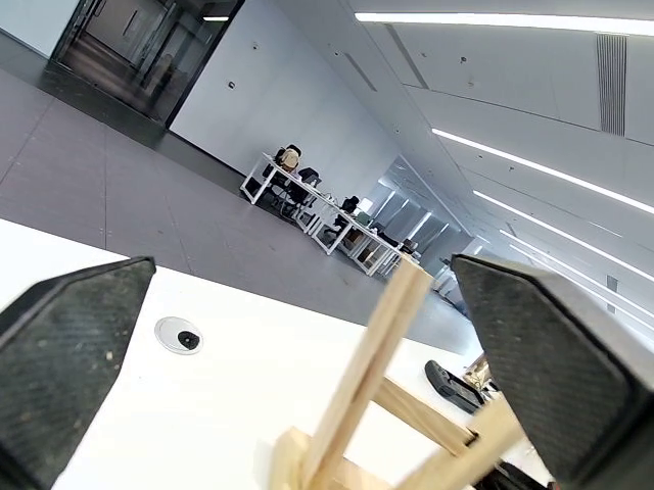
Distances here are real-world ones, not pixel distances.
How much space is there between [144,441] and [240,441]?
89 millimetres

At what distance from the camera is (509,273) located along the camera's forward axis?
72 millimetres

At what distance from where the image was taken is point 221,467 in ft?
0.86

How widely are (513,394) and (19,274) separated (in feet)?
1.29

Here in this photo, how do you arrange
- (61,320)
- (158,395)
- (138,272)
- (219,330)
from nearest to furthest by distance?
(61,320)
(138,272)
(158,395)
(219,330)

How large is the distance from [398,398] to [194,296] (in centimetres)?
31.6

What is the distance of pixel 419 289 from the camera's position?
0.20 meters

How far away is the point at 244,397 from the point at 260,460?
0.231 feet

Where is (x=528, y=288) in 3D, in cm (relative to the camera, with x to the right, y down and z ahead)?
(4.3, 0.7, 6.5)

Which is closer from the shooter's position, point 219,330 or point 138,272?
point 138,272

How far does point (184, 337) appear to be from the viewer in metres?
0.36

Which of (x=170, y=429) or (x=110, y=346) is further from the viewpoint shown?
(x=170, y=429)

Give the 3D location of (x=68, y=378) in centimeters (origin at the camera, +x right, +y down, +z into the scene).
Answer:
(-5.1, 2.5, 6.2)

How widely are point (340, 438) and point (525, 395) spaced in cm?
20.1

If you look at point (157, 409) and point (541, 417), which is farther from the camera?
point (157, 409)

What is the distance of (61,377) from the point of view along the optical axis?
0.197ft

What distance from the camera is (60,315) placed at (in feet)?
0.20

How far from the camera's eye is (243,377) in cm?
37.3

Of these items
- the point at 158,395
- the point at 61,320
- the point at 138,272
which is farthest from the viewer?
the point at 158,395

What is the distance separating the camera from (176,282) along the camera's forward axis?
443 mm

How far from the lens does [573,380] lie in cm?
5.3

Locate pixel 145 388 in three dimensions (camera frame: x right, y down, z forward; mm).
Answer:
(-158, 120, 279)
